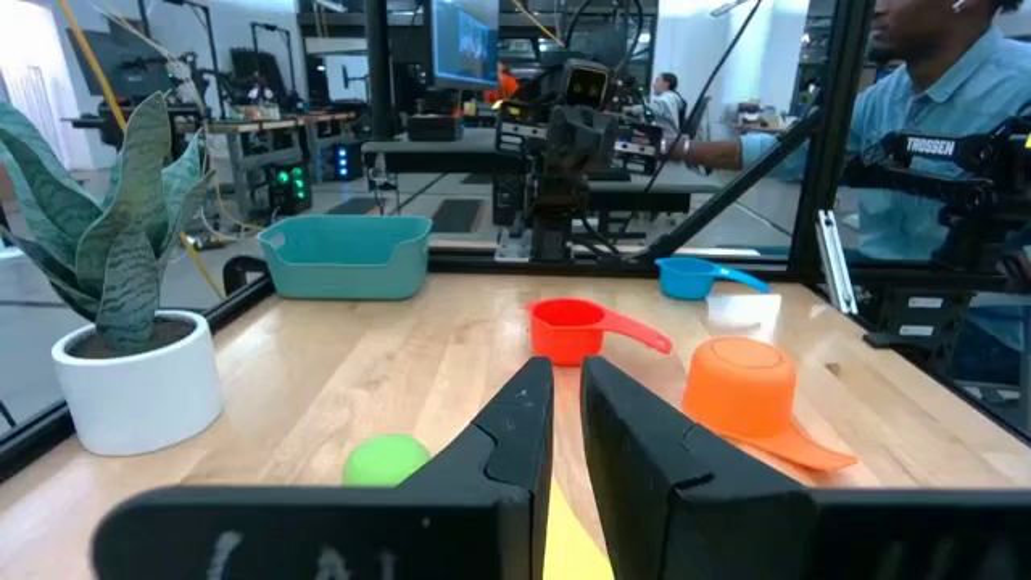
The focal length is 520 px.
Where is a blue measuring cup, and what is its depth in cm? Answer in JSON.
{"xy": [688, 274], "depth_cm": 66.0}
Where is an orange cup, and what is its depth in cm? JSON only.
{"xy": [738, 395], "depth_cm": 37.1}
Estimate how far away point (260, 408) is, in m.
0.43
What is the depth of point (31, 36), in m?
3.91
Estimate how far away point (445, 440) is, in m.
0.39
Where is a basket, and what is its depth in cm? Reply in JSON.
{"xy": [313, 250], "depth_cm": 73.9}
